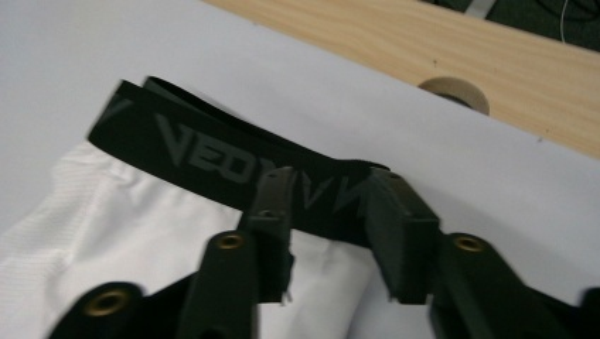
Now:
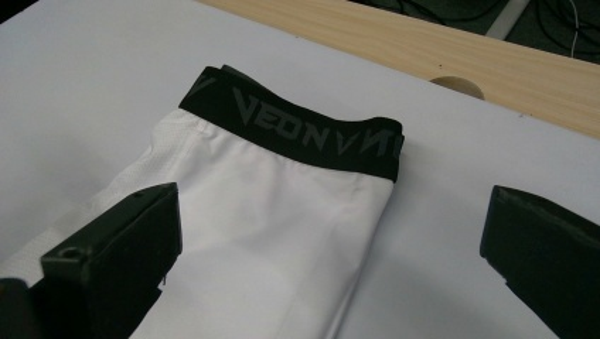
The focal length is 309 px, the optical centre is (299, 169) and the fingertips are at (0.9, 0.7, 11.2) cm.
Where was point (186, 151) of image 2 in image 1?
[97, 205]
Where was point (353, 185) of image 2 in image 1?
[324, 255]
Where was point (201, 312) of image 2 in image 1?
out of view
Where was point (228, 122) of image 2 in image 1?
[152, 163]
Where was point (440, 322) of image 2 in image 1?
out of view
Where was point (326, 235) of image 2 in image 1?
[288, 322]
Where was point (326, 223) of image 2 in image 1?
[290, 305]
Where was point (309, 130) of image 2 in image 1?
[265, 170]
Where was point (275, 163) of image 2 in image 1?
[221, 217]
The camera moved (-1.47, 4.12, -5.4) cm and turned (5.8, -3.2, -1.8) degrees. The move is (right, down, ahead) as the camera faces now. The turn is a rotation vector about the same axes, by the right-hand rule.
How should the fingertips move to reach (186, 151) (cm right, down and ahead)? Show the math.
Match in image 1: (97, 205)
Lens distortion: small
With the camera's turn undone = (97, 205) rotated by (-5.8, 3.2, 1.8) degrees = (116, 229)
Disparity in y = 229 - 151 = 78 px
Pixels from centre = 229 - 169 = 60 px
Depth = (focal length * move down - pixels from centre * move ahead) / disparity = (309 * 4.12 - 60 * (-5.4)) / 78 = (1273.08 - (-324)) / 78 = 1597.08 / 78 = 20.5 cm
Right of the camera = (x - centre x) * depth / focal length = (186 - 299) * 20.5 / 309 = -7.5 cm
Down from the camera = (y - centre y) * depth / focal length = (151 - 169) * 20.5 / 309 = -1.2 cm
From the fingertips = (right, down, depth) - fingertips = (-7.5, -1.2, 20.5) - (0.9, 0.7, 11.2) = (-8.4, -1.9, 9.3) cm
Between the fingers? no
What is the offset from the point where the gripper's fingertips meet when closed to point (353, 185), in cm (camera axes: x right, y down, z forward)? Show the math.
Match in image 1: (324, 255)
Lens distortion: small
With the camera's turn undone = (324, 255) rotated by (-5.8, 3.2, 1.8) degrees = (339, 292)
Disparity in y = 292 - 185 = 107 px
Pixels from centre = 292 - 169 = 123 px
Depth = (focal length * move down - pixels from centre * move ahead) / disparity = (309 * 4.12 - 123 * (-5.4)) / 107 = (1273.08 - (-664.2)) / 107 = 1937.28 / 107 = 18.1 cm
Right of the camera = (x - centre x) * depth / focal length = (353 - 299) * 18.1 / 309 = 3.2 cm
Down from the camera = (y - centre y) * depth / focal length = (185 - 169) * 18.1 / 309 = 0.9 cm
From the fingertips = (right, down, depth) - fingertips = (3.2, 0.9, 18.1) - (0.9, 0.7, 11.2) = (2.3, 0.2, 6.9) cm
Between the fingers? no
